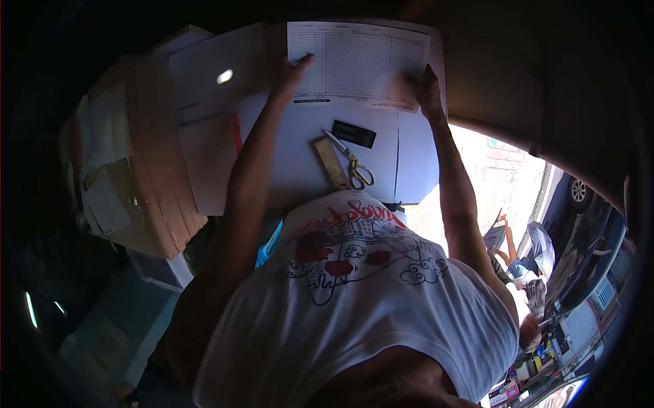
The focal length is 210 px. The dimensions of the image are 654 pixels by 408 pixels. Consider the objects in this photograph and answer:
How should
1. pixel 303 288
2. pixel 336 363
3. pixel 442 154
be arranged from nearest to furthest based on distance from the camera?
pixel 336 363
pixel 303 288
pixel 442 154

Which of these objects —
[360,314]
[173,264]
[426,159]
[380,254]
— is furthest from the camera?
[173,264]

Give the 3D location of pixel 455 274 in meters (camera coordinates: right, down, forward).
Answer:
(0.176, 0.099, 0.217)

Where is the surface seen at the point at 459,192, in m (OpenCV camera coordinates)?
(0.278, -0.010, 0.350)

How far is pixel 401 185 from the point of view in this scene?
24.20 inches

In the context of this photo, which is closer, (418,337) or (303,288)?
(418,337)

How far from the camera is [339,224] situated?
331 millimetres

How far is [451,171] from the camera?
36.5 centimetres

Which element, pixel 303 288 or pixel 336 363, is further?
pixel 303 288

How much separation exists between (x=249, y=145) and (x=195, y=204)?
432 millimetres

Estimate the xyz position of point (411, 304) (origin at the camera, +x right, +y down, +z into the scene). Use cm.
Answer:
(9.2, 10.8, 17.6)

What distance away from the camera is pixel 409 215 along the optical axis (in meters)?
1.709

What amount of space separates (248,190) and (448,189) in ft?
1.276

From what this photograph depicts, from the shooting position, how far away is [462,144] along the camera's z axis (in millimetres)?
1573

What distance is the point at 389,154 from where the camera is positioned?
0.580 meters

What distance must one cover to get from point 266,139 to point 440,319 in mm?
386

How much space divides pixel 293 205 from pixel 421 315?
0.570 m

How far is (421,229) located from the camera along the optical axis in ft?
5.727

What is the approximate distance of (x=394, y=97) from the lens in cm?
45.2

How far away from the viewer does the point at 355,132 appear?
0.555 meters

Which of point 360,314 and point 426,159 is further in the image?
point 426,159

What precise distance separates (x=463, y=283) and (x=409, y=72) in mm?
446

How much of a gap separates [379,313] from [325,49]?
1.635 ft
